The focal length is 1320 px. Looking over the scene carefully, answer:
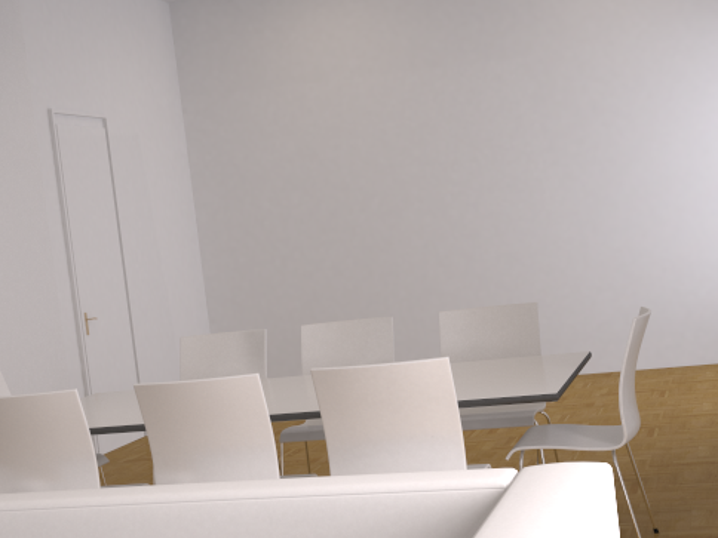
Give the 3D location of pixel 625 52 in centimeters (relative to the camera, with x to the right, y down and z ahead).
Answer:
(204, -166, 1037)

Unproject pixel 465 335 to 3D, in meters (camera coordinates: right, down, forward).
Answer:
(0.50, 0.32, 6.33)

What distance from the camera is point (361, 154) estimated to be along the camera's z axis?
11.0m

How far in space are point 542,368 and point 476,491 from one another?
2807mm

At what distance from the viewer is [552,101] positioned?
10530 mm

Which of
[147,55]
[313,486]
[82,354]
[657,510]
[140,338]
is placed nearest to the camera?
[313,486]

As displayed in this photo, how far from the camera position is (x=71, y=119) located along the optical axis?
9.33 m

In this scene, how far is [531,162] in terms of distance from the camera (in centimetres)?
1060

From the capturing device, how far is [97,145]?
31.6 feet

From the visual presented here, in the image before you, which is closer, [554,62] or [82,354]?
[82,354]

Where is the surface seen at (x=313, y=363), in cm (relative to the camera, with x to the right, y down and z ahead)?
(-23, 47, 651)

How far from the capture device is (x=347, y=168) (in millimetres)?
10991

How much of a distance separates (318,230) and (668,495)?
5496 millimetres

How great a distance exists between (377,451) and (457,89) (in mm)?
6656

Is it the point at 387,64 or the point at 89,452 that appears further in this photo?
the point at 387,64

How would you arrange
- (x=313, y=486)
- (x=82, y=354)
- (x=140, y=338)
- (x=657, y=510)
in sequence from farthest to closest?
(x=140, y=338)
(x=82, y=354)
(x=657, y=510)
(x=313, y=486)

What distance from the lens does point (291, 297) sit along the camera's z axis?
11.2 meters

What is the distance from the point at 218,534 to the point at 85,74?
736 centimetres

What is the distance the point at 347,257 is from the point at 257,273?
0.82 metres

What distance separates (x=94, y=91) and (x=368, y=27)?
2.43 m

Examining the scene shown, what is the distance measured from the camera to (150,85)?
10.8 metres

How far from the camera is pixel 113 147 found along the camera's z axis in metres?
9.95

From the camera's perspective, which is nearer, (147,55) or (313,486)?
(313,486)
